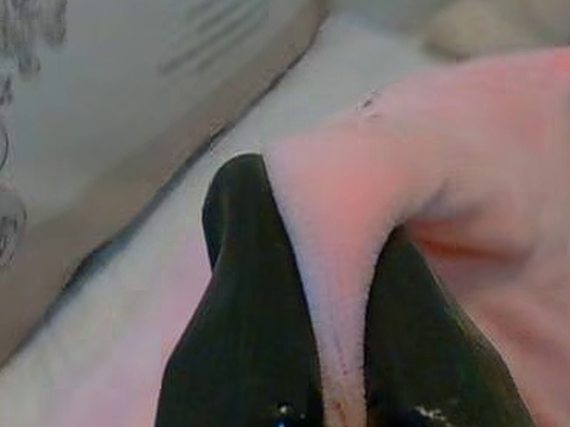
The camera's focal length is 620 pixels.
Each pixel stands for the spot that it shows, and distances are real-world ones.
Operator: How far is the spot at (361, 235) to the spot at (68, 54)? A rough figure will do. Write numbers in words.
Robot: Fifty-two centimetres.
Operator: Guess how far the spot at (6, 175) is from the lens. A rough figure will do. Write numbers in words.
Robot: Forty-six centimetres.
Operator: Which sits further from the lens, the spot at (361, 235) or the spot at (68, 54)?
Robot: The spot at (68, 54).
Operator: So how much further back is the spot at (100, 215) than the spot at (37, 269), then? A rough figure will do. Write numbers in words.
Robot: Eight centimetres.
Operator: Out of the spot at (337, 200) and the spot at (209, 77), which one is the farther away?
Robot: The spot at (209, 77).
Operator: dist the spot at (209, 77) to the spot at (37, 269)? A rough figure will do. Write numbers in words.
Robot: Thirty-five centimetres.
